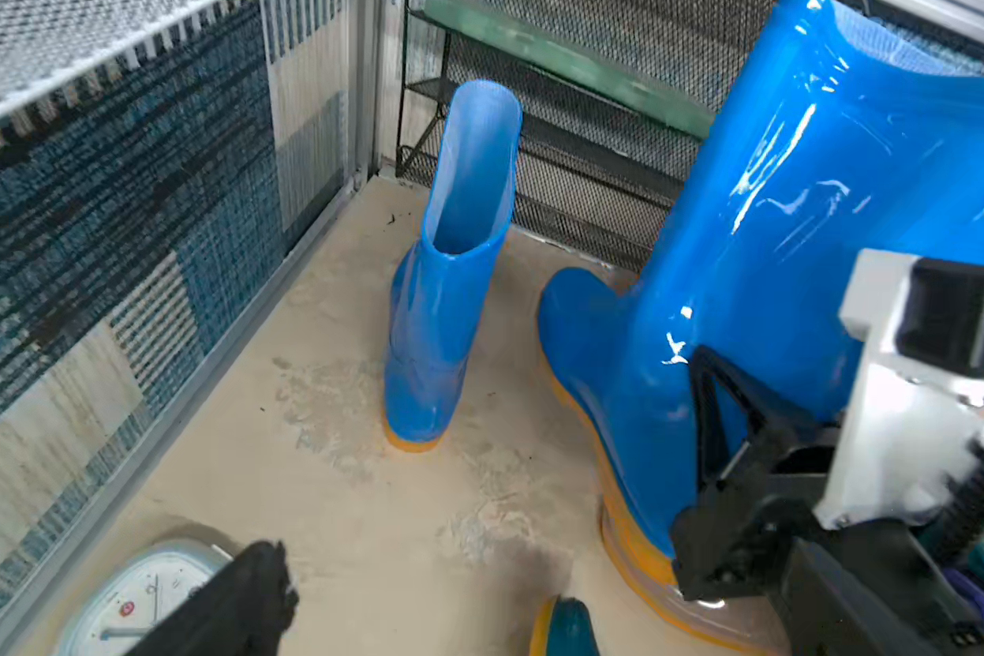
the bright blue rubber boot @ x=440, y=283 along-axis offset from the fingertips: 7 inches
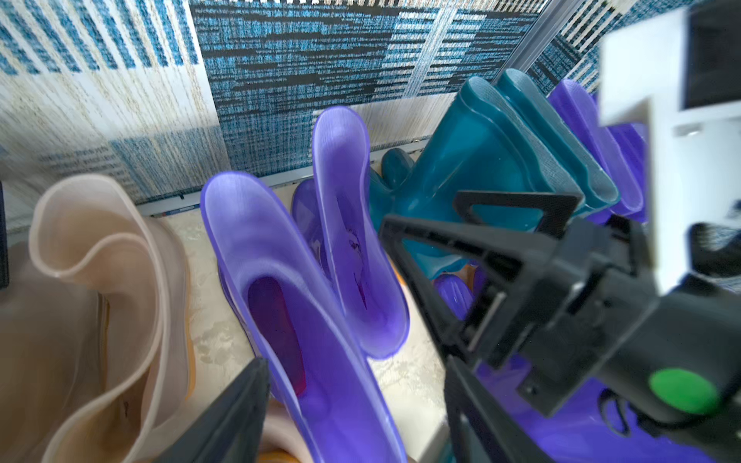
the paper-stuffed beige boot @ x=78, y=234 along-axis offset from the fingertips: 2 inches
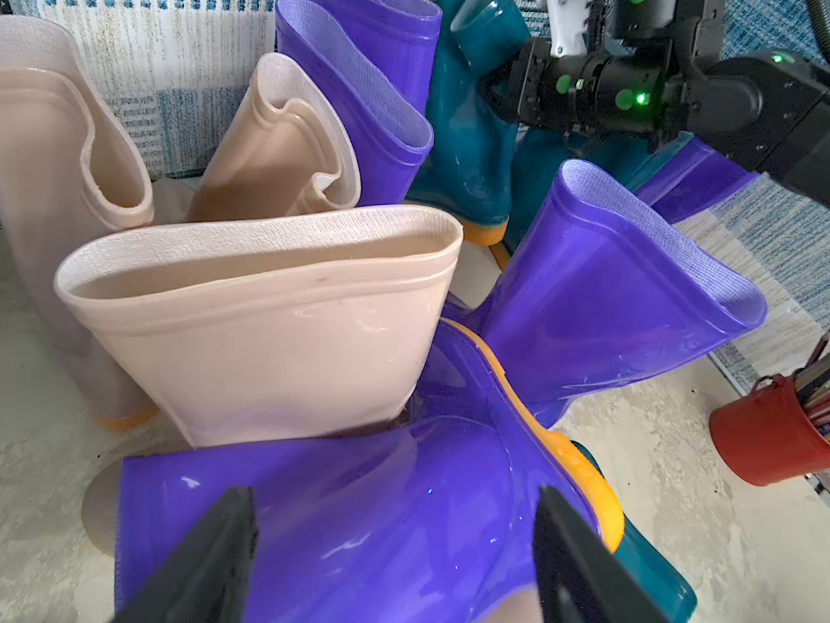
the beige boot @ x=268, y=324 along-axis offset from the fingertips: 4 inches
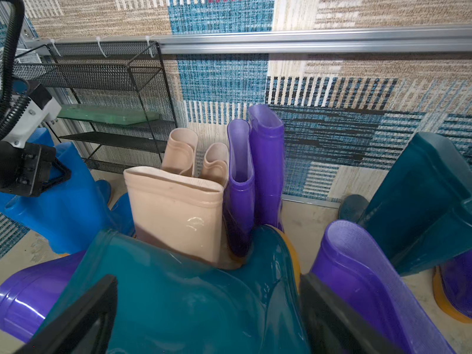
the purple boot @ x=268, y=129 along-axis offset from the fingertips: 9 inches
